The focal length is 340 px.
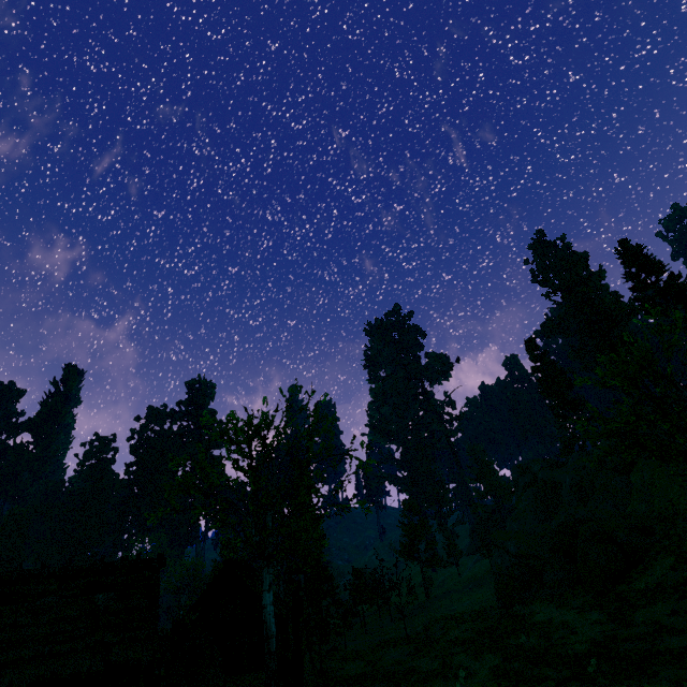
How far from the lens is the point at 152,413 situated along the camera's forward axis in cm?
7900

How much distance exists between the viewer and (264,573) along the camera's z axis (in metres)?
20.1

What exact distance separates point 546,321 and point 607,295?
34.4 feet

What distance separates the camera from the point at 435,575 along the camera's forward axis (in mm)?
64938

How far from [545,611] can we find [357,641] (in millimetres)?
20360

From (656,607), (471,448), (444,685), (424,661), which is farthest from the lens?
(471,448)

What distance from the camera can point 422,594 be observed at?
2258 inches

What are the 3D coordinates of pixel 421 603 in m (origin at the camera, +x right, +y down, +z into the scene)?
(9.51, 31.80, 41.97)

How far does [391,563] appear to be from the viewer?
78.8 metres

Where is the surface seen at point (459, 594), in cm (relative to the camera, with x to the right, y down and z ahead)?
(1317, 2834, 3884)

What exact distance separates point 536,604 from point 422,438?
5212cm

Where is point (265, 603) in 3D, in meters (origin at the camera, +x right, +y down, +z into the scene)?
(-4.36, 14.58, 19.23)

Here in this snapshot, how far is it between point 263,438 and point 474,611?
23.6 meters

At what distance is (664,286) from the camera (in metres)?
33.5

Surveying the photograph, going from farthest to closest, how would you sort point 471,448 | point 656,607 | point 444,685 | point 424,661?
point 471,448
point 424,661
point 656,607
point 444,685

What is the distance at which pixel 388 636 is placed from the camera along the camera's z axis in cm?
3350

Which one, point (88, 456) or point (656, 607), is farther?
point (88, 456)

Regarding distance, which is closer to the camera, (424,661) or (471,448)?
(424,661)

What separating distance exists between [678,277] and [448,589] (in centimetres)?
4283

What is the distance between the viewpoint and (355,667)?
78.6ft

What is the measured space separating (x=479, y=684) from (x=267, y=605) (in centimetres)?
1147

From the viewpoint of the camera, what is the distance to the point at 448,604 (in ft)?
119
